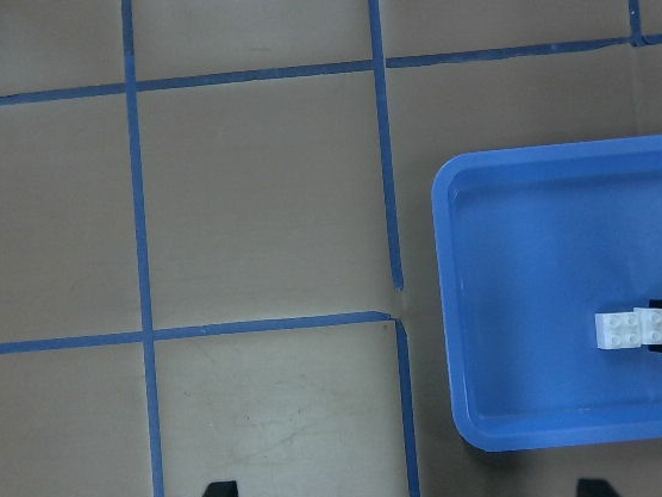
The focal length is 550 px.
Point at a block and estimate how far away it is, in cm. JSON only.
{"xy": [617, 328], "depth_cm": 49.7}
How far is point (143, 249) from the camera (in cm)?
53.2
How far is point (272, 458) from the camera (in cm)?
52.2
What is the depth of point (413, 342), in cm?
52.2
